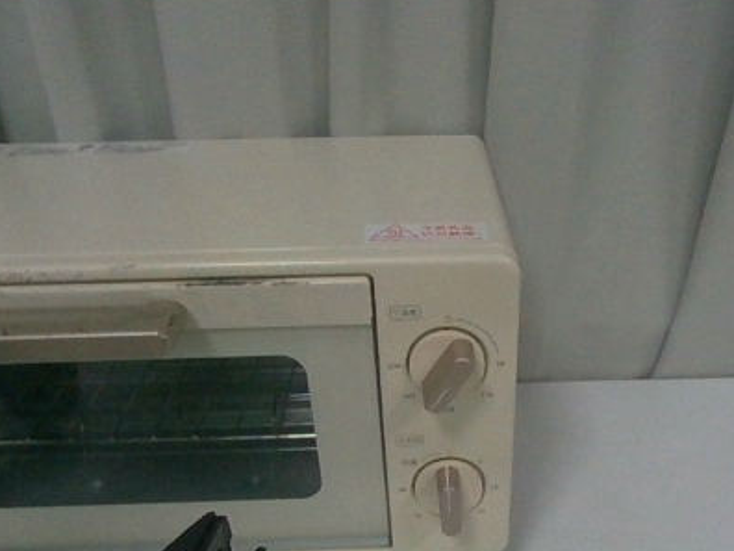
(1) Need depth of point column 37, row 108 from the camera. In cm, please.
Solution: 51.7 cm.
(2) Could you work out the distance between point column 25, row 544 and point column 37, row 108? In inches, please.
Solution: 11.0 in.
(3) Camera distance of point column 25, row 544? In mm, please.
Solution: 399 mm.
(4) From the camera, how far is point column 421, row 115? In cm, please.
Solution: 49.3 cm.
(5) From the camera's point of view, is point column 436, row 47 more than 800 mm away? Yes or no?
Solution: No.
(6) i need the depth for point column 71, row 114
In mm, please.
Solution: 498 mm.
